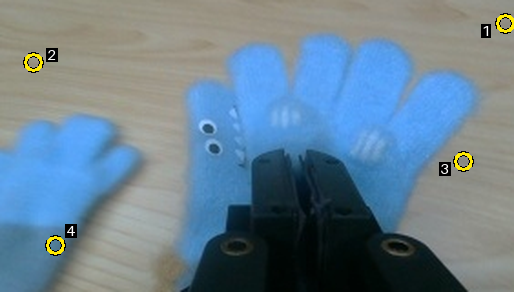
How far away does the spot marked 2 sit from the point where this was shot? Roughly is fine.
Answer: Roughly 264 millimetres
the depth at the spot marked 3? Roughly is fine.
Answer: Roughly 208 millimetres
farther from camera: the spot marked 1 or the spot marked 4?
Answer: The spot marked 1
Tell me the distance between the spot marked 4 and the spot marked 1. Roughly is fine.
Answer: Roughly 303 millimetres
